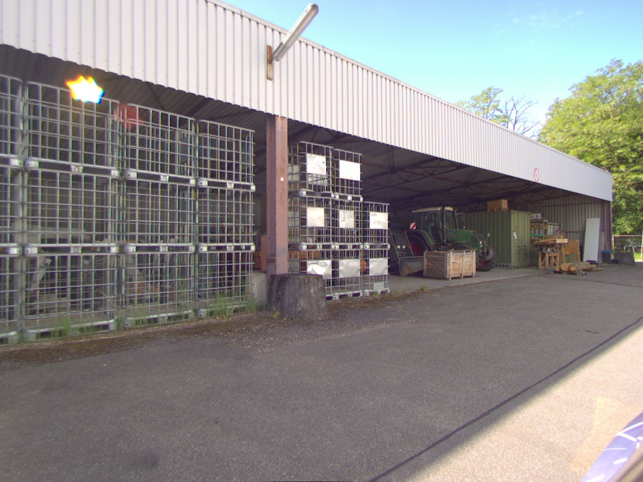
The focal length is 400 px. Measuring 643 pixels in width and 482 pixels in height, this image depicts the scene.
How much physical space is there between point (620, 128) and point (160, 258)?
3873 centimetres

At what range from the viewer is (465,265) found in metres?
14.7

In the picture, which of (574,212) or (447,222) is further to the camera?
(574,212)

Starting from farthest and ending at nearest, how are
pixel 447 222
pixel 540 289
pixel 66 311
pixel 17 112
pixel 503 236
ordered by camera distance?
pixel 503 236
pixel 447 222
pixel 540 289
pixel 66 311
pixel 17 112

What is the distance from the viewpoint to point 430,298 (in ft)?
32.4

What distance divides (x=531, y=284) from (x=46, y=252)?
13.3 metres

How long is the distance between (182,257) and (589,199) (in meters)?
28.2

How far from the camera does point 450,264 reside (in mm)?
14150

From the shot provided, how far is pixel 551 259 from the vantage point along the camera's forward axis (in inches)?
767

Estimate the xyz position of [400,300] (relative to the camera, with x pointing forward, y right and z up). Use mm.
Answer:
(9458, 1844, -1351)

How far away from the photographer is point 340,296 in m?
9.84

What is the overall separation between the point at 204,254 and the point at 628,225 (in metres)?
38.8

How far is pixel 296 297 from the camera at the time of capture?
23.8 feet

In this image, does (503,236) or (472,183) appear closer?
(503,236)

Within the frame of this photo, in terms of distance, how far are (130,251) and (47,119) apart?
7.99ft

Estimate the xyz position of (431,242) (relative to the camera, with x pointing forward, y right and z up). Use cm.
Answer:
(1842, 500, -4)

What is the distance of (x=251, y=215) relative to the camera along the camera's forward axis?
7.93 meters

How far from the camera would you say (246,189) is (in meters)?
7.69

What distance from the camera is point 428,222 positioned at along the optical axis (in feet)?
62.4

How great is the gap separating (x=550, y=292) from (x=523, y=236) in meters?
11.1

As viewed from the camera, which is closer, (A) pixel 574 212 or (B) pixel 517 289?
(B) pixel 517 289

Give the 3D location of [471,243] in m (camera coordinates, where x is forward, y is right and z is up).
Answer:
(17.47, 6.47, -0.11)

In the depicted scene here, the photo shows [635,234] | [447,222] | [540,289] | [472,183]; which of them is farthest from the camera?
[635,234]
